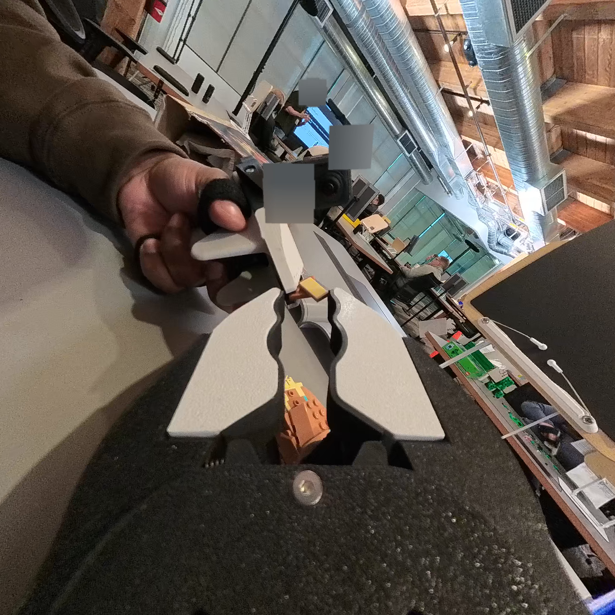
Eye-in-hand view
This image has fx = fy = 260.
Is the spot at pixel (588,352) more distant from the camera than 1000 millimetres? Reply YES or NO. NO
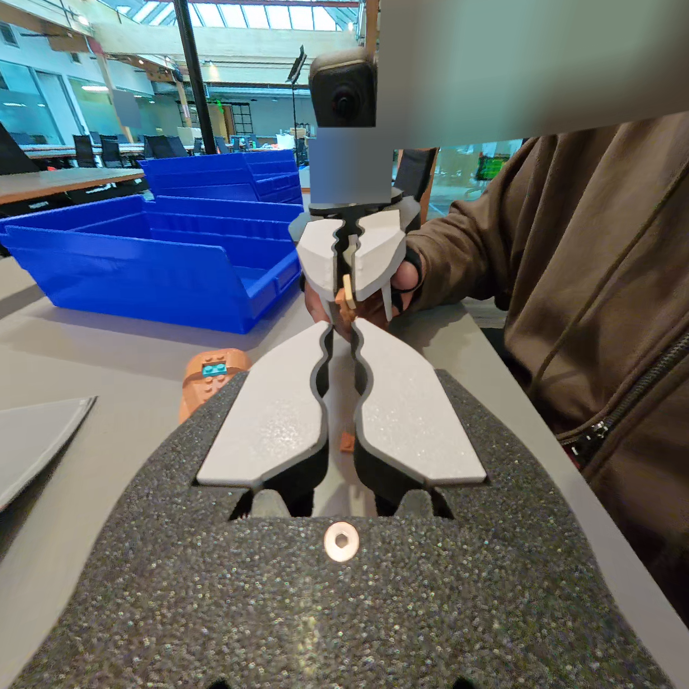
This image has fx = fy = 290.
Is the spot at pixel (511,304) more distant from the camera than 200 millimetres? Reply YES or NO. YES
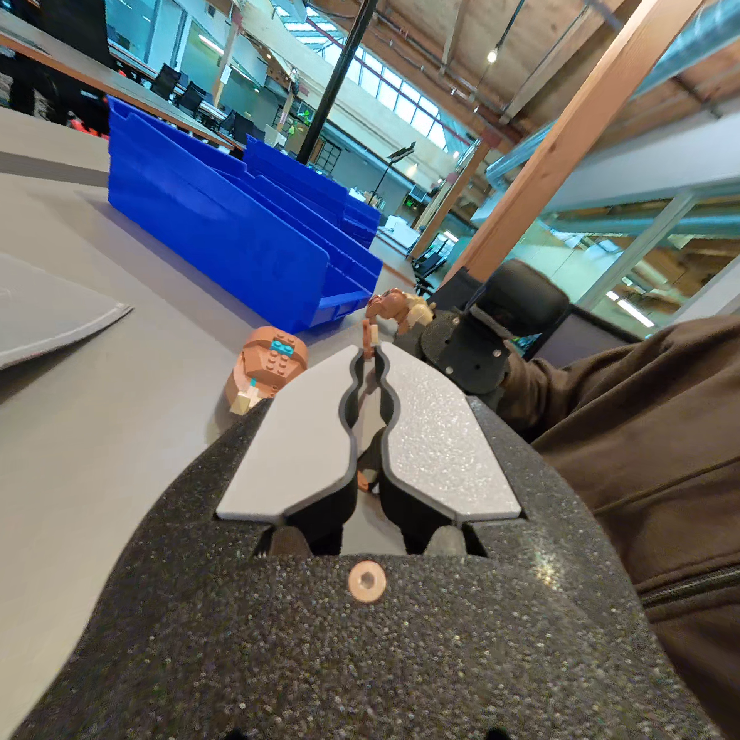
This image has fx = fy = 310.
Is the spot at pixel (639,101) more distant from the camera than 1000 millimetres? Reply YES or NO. YES
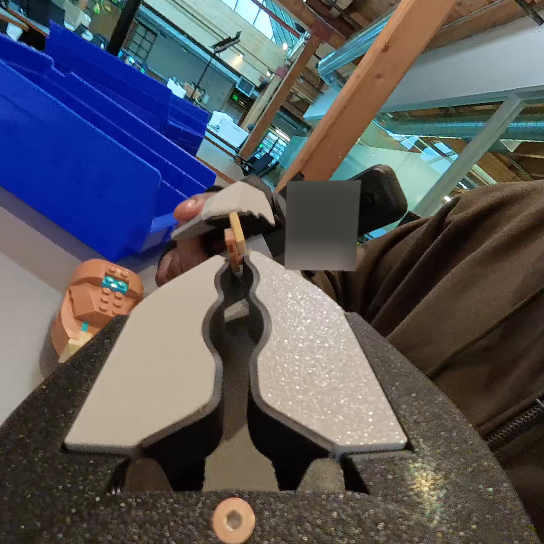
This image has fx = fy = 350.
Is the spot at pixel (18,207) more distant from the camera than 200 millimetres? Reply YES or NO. YES
